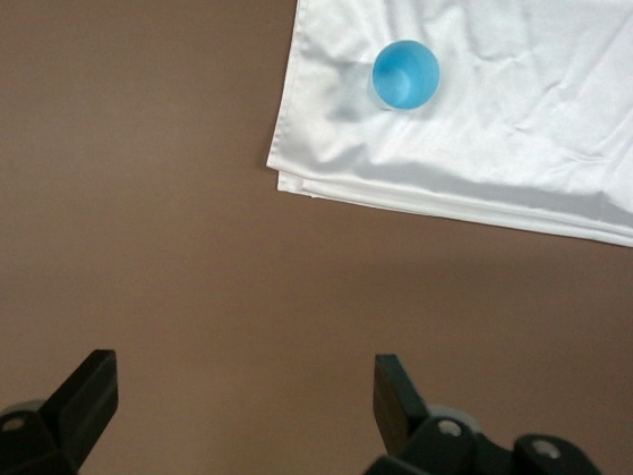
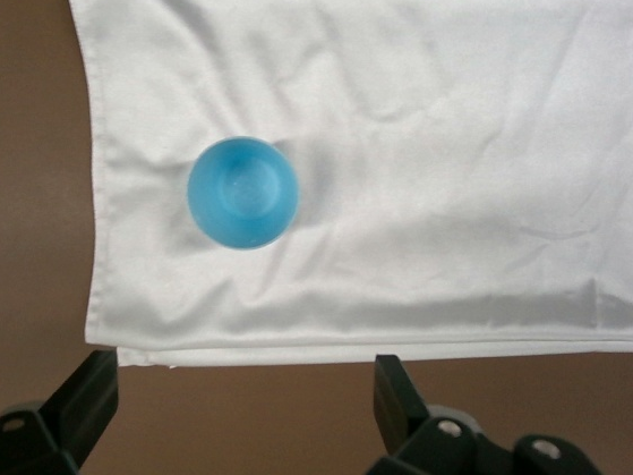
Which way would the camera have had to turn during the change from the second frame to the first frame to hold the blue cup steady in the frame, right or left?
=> Right
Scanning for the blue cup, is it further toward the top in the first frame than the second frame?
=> Yes
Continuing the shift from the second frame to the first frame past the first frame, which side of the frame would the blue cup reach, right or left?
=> Right
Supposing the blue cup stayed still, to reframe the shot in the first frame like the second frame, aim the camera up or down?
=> Up
